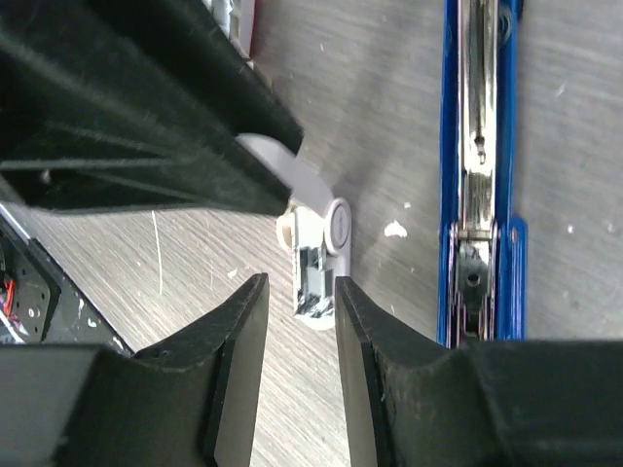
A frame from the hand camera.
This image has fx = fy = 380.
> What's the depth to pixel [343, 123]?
7.3 inches
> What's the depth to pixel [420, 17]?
6.4 inches
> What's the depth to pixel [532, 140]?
5.7 inches
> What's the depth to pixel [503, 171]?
5.1 inches
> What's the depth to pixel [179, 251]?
10.1 inches
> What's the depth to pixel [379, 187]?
7.1 inches
